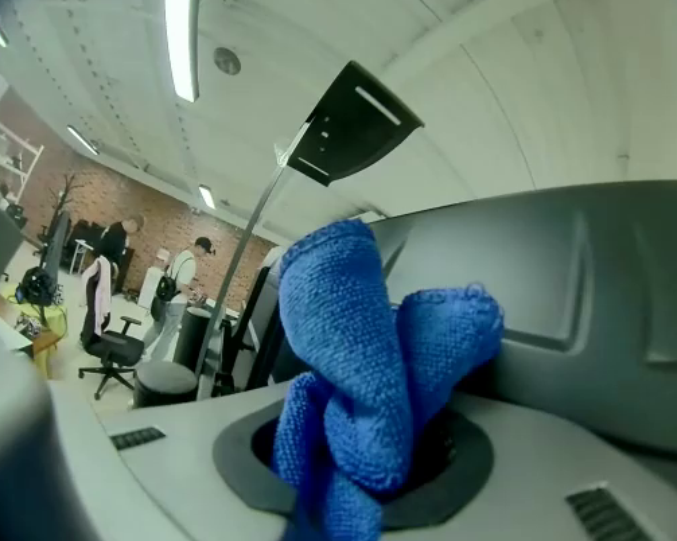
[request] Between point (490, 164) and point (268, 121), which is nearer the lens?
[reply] point (490, 164)
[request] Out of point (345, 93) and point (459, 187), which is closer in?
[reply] point (345, 93)
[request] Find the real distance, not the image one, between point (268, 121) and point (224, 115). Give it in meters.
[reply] 0.46 m
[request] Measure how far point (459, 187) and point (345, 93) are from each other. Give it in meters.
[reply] 1.81 m
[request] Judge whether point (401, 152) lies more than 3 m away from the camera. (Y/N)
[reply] N
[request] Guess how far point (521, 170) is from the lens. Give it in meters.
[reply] 1.05 m
